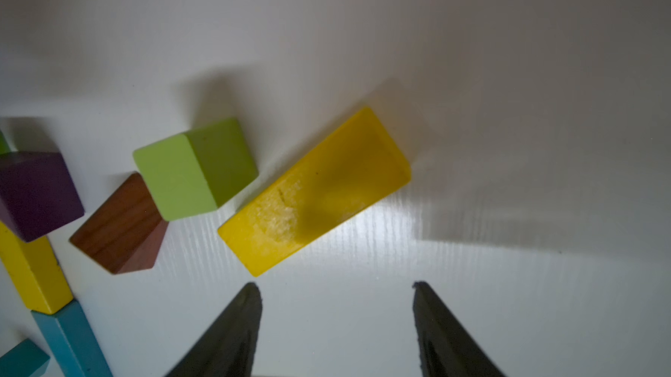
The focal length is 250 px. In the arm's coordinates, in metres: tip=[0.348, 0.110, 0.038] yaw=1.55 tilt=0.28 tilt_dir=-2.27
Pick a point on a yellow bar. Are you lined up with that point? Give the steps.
Yellow bar: pixel (314, 191)
Going straight down, the gripper lands at: (348, 246)
Offset right in the picture ≈ -0.011 m
Offset up in the picture ≈ 0.034 m
Picture right, in the arm's axes = (cos(yaw), sin(yaw)) = (cos(1.55), sin(1.55)) = (0.021, 1.000)
Picture up, in the arm's axes = (-sin(yaw), cos(yaw)) = (-1.000, 0.021)
Move = offset right × picture right + offset up × picture up = -0.011 × (0.021, 1.000) + 0.034 × (-1.000, 0.021) = (-0.034, -0.010) m
Goal = tip + move = (0.348, 0.110) + (-0.034, -0.010) = (0.314, 0.100) m
Distance to move = √((-0.034)² + (-0.010)²) = 0.035 m
Lined up (within 0.02 m)? 0.035 ≥ 0.02, so no
